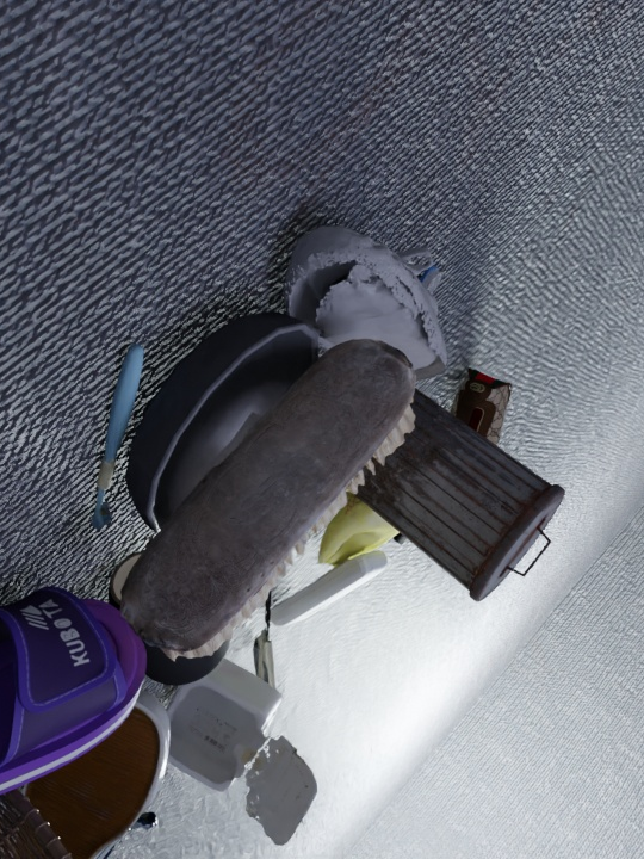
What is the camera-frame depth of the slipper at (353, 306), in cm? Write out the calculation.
Edges: (285, 286), (442, 334)
Actual span across the line of sight ≈ 12.6 cm
Span in the image = √((442 − 285)² + (334 − 286)²) = 164 px
Focal length ≈ 1090 px
Depth = focal length × actual span / span in the image = 1090 × 12.6 / 164 = 83.7 cm
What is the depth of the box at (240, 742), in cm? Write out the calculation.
Edges: (176, 691), (314, 798)
Actual span across the line of sight ≈ 17.0 cm
Span in the image = √((314 − 176)² + (798 − 691)²) = 175 px
Depth = focal length × actual span / span in the image = 1090 × 17.0 / 175 = 105.9 cm
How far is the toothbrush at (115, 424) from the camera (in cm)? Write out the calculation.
Edges: (136, 343), (97, 529)
Actual span across the line of sight ≈ 12.5 cm
Span in the image = √((136 − 97)² + (529 − 343)²) = 190 px
Depth = focal length × actual span / span in the image = 1090 × 12.5 / 190 = 71.7 cm
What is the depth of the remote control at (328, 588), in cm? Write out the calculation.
Edges: (271, 624), (386, 553)
Actual span across the line of sight ≈ 14.4 cm
Span in the image = √((386 − 271)² + (624 − 553)²) = 135 px
Depth = focal length × actual span / span in the image = 1090 × 14.4 / 135 = 116.3 cm
